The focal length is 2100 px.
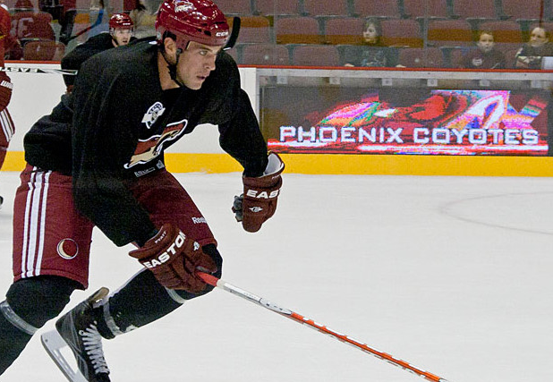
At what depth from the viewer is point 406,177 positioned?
15718mm

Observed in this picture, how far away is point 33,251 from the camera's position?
398cm

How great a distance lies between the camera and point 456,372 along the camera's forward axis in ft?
16.2

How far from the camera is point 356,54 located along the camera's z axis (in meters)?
16.3

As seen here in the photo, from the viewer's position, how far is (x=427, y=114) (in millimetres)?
16184

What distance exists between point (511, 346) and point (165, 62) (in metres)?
1.89

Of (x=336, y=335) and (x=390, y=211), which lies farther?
(x=390, y=211)

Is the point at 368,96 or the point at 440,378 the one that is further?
the point at 368,96

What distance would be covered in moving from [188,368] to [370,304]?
1.65 meters

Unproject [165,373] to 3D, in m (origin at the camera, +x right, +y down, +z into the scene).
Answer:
(-0.26, 0.42, 4.88)

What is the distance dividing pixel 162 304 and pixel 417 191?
9.29m

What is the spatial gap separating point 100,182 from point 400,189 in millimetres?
10185

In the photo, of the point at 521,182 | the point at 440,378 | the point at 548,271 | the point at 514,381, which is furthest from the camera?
the point at 521,182

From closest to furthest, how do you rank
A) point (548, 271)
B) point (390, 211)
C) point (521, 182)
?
point (548, 271)
point (390, 211)
point (521, 182)

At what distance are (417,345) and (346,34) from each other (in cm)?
1107

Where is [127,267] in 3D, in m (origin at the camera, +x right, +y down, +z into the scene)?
(-0.56, 0.29, 7.90)

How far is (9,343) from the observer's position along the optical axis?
3.96 metres

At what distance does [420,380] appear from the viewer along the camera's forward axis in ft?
15.7

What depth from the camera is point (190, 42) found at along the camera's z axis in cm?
379

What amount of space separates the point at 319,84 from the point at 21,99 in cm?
229

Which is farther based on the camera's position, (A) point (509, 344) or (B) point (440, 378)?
(A) point (509, 344)

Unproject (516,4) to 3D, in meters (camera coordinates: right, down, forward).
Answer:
(1.92, -1.49, 16.81)

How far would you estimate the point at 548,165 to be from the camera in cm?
1623
